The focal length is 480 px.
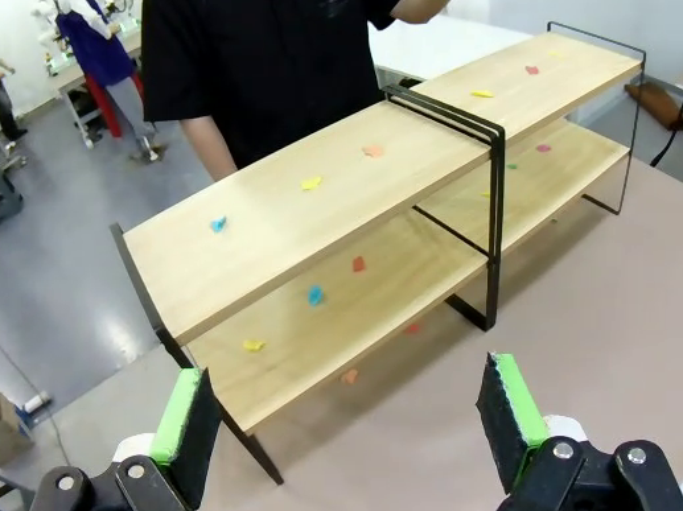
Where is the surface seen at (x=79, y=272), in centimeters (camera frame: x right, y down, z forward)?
(-141.0, 9.4, 232.4)

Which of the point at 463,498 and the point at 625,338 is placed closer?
the point at 463,498

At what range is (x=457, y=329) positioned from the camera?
759mm

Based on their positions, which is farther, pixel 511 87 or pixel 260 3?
pixel 260 3

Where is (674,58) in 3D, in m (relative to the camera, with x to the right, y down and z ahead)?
(2.386, -1.411, 2.645)

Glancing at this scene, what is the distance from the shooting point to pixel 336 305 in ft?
2.062

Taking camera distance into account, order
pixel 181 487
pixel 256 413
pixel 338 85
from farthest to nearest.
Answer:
1. pixel 338 85
2. pixel 256 413
3. pixel 181 487

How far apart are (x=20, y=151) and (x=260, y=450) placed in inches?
185.14

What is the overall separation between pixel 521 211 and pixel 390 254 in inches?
8.49

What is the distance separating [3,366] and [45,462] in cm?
73.2

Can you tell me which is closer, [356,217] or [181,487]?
[181,487]

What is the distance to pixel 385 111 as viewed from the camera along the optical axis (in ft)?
2.010

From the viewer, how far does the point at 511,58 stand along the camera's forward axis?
69.2 centimetres

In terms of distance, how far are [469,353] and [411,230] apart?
0.213 m

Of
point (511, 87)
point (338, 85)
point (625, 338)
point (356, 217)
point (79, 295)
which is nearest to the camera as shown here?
point (356, 217)

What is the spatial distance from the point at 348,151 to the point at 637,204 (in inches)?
27.62

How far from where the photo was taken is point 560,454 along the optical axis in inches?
3.51

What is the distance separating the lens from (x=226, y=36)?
68.8 cm

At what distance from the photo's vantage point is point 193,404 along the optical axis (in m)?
0.118

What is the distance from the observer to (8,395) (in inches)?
70.13

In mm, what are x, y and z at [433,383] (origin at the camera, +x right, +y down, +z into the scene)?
(139, 193, 695)

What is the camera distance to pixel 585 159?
766 millimetres

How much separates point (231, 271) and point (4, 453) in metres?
1.785
